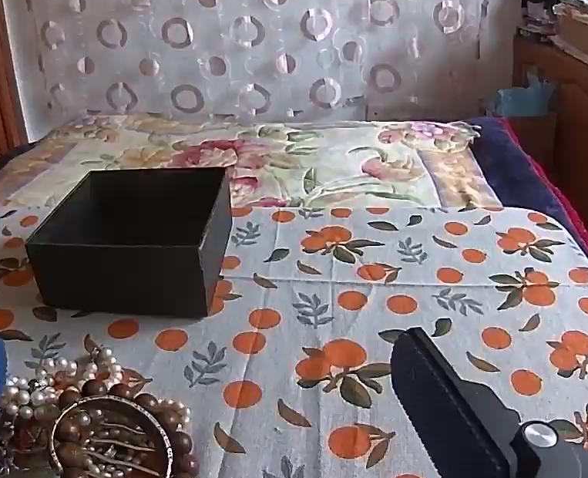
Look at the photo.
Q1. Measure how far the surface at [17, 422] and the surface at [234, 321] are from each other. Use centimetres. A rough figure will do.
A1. roughly 15 cm

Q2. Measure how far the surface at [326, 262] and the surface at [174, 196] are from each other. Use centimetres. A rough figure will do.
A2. roughly 14 cm

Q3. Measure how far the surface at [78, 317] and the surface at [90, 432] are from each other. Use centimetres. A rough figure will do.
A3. roughly 12 cm

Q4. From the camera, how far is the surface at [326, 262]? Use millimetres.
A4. Roughly 367 mm from the viewpoint.

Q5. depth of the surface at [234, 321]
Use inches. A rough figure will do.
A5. That's 12 in.

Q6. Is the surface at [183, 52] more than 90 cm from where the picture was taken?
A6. yes

